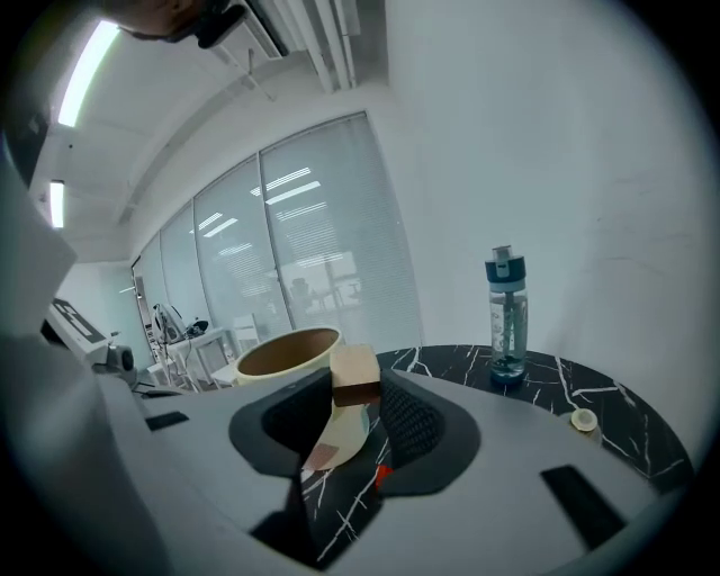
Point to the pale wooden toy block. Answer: (354, 374)
